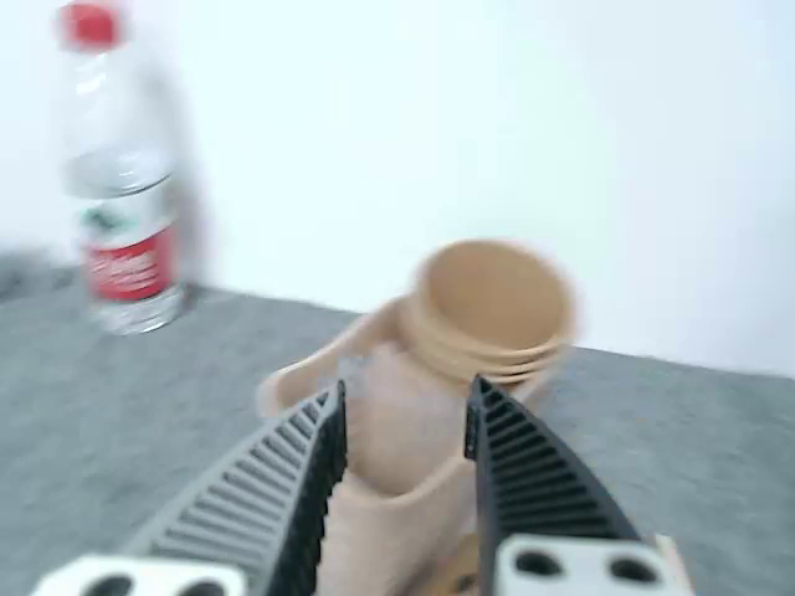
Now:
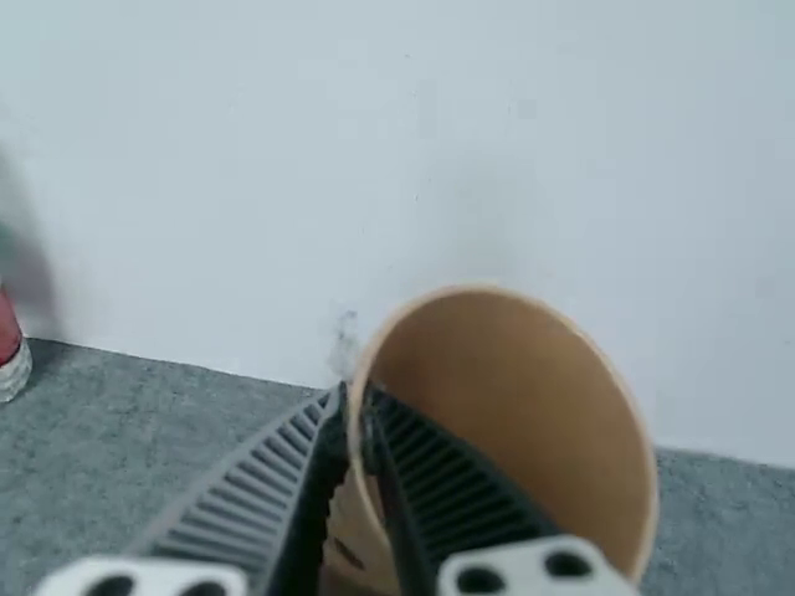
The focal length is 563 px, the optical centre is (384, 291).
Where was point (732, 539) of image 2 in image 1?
out of view
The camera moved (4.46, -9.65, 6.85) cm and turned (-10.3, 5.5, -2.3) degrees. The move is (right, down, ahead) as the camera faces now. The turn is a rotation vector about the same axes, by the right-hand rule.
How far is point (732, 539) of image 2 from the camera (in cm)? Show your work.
Match in image 1: out of view, so can't triangulate
Estimated depth ≈ 38.1 cm
